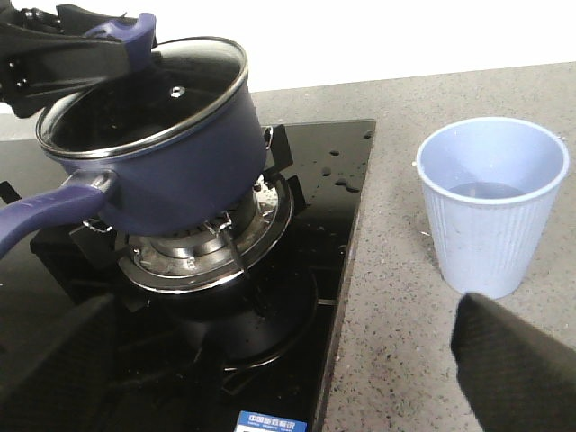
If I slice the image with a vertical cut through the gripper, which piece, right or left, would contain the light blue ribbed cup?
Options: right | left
right
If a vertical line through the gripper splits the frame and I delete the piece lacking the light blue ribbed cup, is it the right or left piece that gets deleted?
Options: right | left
left
